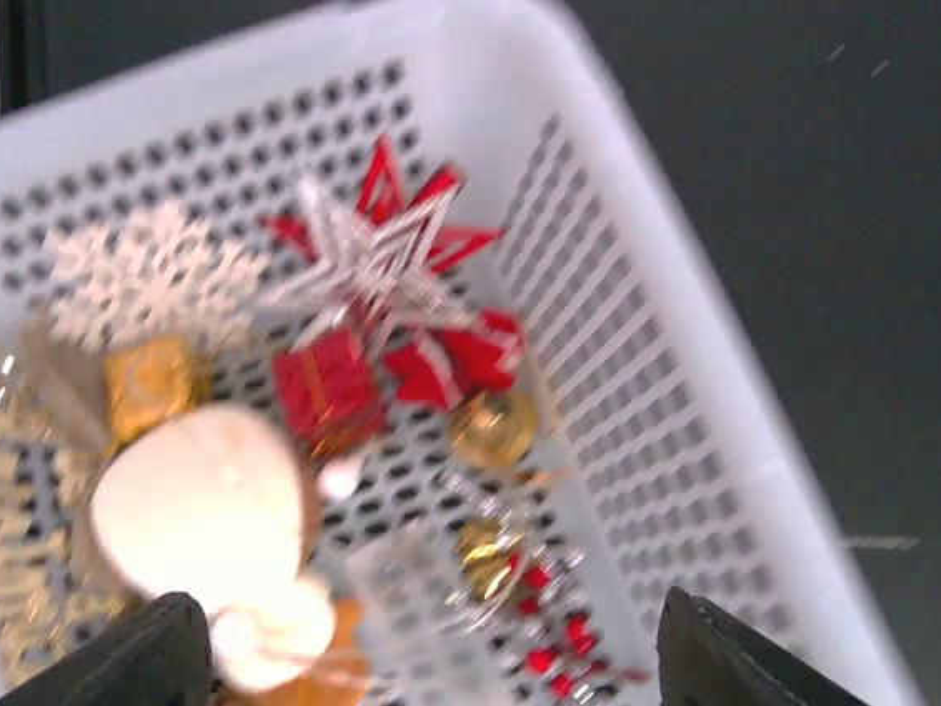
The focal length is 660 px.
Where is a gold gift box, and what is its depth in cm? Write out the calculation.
Location: (152, 383)
Opposite edges: (106, 405), (200, 355)
Apparent size = √((200 − 106)² + (405 − 355)²) = 106 px
Physical size ≈ 4.0 cm
Depth = focal length × physical size ÷ apparent size = 660 × 4.0 ÷ 106 = 24.9 cm
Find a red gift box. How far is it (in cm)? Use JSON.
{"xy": [327, 387], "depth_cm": 24.2}
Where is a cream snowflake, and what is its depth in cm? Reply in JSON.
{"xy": [157, 275], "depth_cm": 25.1}
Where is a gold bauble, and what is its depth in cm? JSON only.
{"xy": [493, 428], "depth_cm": 24.3}
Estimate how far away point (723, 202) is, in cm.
29.2
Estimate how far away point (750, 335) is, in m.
0.276
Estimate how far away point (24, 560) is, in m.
0.233
